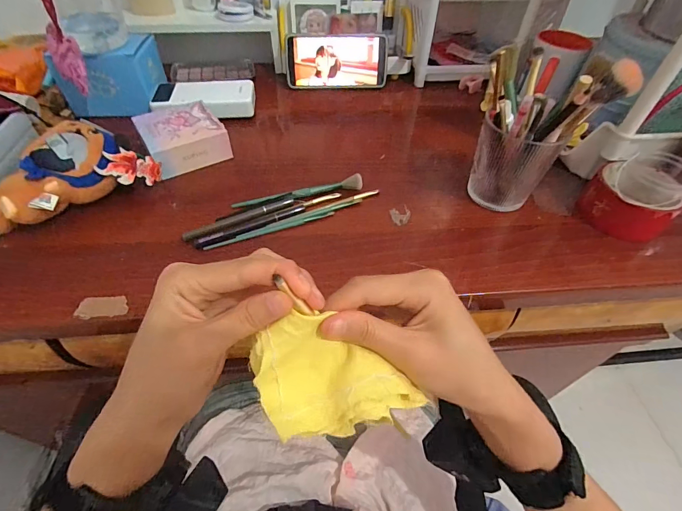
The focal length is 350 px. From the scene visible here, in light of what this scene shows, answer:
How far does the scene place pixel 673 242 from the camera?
394 mm

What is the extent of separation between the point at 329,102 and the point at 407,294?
52.7cm

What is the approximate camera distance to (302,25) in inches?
25.21

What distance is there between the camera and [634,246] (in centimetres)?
39.1

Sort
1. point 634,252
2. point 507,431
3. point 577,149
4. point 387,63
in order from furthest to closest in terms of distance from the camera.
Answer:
1. point 387,63
2. point 577,149
3. point 634,252
4. point 507,431

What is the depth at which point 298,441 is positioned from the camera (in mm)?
413

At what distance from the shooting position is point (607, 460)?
1.002 m

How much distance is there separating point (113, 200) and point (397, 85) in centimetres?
48.5

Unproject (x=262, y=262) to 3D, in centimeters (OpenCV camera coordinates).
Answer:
(-4.1, 0.4, 18.3)

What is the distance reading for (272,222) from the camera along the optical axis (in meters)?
0.396

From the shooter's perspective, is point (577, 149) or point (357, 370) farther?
point (577, 149)

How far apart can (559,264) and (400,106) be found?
16.17 inches

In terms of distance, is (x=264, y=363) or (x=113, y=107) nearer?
(x=264, y=363)

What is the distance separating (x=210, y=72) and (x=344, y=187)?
0.386m

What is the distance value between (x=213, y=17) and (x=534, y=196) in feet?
1.950

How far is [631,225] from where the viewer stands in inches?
15.28

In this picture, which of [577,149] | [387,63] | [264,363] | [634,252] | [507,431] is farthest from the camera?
[387,63]

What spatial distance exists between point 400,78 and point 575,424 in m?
1.077

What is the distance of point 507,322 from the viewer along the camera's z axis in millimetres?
422

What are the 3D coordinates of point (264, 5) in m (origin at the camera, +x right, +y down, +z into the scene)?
(-0.133, -0.433, 0.614)

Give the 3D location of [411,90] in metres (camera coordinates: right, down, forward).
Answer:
(0.126, -0.295, 0.633)

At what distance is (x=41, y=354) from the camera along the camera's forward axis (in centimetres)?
39.8

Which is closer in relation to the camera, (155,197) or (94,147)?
(94,147)
